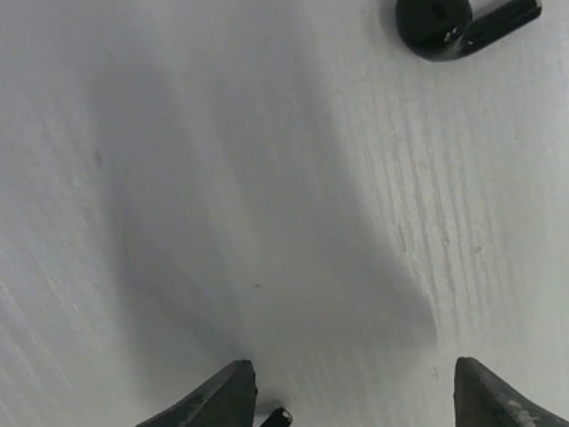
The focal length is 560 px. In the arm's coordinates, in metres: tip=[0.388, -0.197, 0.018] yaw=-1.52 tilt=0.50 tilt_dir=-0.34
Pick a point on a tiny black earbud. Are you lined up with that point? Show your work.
Tiny black earbud: pixel (434, 24)
Spot straight below the gripper: (348, 359)
Error right in the picture ~ 0.017 m
Error up in the picture ~ 0.083 m
Picture right, in the arm's axes = (cos(yaw), sin(yaw)) = (cos(-1.52), sin(-1.52)) = (0.051, -0.999)
Picture up, in the arm's axes = (-sin(yaw), cos(yaw)) = (0.999, 0.051)
Move = error right * picture right + error up * picture up = 0.017 * (0.051, -0.999) + 0.083 * (0.999, 0.051) = (0.084, -0.013) m
Target = tip + move = (0.388, -0.197) + (0.084, -0.013) = (0.472, -0.210) m
Distance to move = sqrt(0.084**2 + (-0.013)**2) = 0.085 m
Lined up (within 0.02 m)? 0.085 >= 0.02, so no
